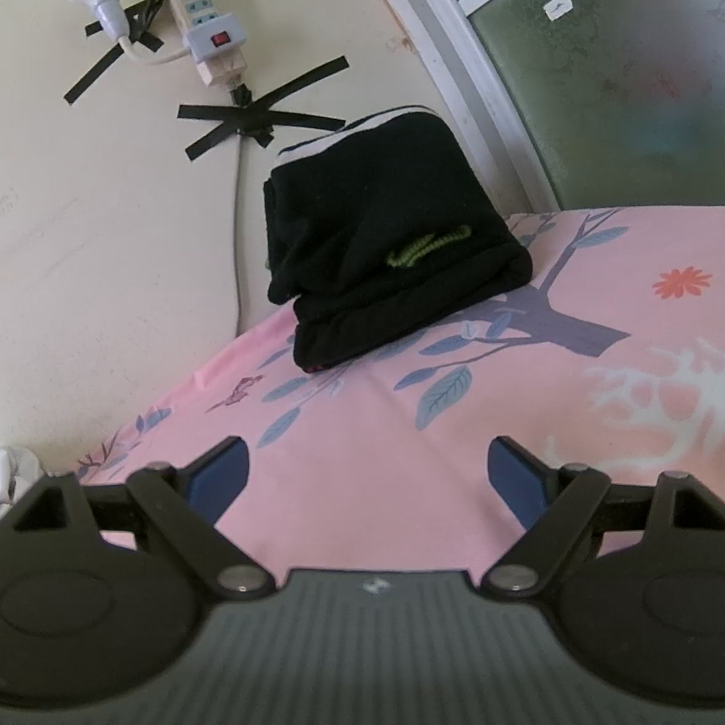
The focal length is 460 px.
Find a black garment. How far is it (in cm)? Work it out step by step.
Position in the image: (350, 195)
Edges: (271, 274), (479, 184)
Size in pixels = √((479 - 271)² + (274 - 184)²) = 227 px
True size ≈ 17.6 cm
Distance = focal length · true size / size in pixels = 460 · 17.6 / 227 = 35.7 cm
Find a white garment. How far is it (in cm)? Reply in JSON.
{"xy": [2, 477], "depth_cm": 35.9}
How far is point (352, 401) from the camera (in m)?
0.284
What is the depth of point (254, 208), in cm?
53.0
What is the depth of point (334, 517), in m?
0.191
